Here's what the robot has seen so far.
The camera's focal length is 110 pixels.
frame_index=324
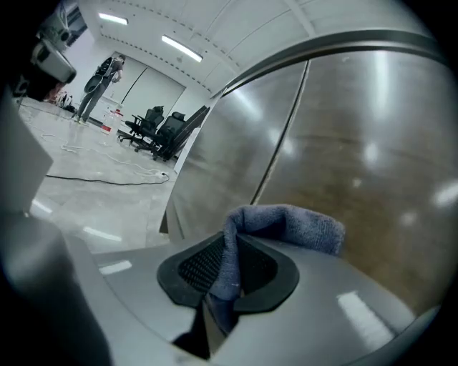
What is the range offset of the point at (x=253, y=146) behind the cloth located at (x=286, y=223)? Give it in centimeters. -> 6.0 cm.
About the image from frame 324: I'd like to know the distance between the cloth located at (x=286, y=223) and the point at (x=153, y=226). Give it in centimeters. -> 58.0 cm.
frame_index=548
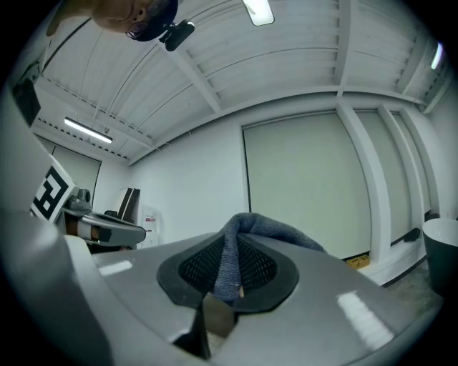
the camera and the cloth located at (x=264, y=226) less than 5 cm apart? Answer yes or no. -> No.
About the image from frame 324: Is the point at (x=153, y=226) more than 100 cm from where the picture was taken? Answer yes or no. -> No.
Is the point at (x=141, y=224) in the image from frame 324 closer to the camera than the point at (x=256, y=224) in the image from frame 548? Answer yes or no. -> No.
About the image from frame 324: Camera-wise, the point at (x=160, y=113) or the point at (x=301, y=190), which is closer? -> The point at (x=301, y=190).
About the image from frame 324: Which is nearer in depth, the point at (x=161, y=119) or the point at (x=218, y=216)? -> The point at (x=218, y=216).
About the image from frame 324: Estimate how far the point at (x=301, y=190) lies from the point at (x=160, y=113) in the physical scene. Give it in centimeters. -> 311.4 cm.
